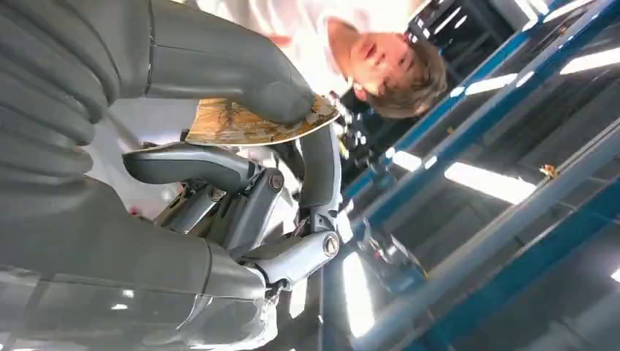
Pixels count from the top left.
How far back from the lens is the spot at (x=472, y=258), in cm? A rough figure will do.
225 cm
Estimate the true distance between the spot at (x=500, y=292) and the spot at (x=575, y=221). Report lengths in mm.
644 mm
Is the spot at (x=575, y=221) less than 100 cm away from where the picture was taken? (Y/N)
N
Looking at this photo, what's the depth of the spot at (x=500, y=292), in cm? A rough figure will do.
204 cm
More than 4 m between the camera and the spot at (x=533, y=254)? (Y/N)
N
